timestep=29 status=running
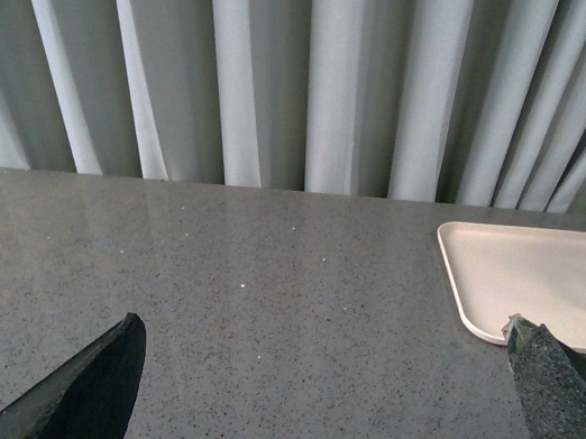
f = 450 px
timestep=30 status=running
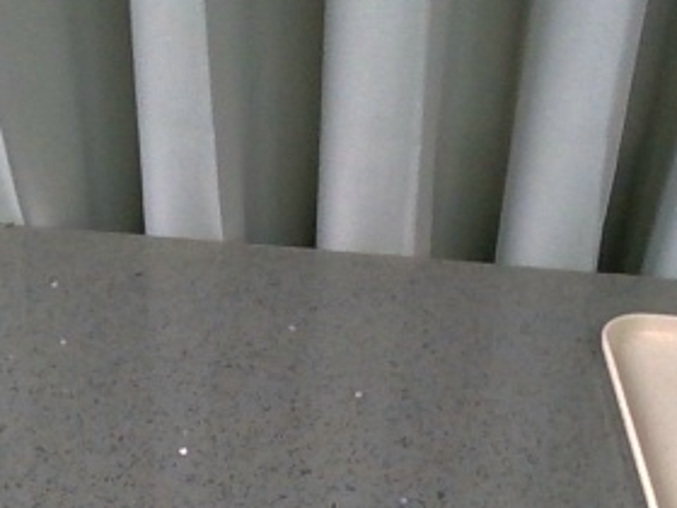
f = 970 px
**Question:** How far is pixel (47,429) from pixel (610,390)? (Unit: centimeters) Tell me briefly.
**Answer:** The real-world distance between pixel (47,429) and pixel (610,390) is approximately 31.5 centimeters.

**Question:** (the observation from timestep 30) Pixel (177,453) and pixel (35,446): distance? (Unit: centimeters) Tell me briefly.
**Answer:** The estimated distance from pixel (35,446) to pixel (177,453) is 7.3 centimeters.

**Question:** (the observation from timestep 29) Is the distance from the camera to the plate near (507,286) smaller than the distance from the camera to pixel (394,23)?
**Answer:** yes

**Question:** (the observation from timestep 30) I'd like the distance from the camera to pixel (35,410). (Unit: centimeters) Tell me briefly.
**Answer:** Looking through the camera, pixel (35,410) is about 50.6 centimeters away.

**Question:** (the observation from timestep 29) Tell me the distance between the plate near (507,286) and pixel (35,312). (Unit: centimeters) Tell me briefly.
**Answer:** A straight line from the plate near (507,286) to pixel (35,312) would be 50.7 centimeters long.

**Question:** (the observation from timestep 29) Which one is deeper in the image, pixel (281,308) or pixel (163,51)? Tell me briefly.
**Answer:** Of pixel (163,51) and pixel (281,308), the camera is farther from pixel (163,51).

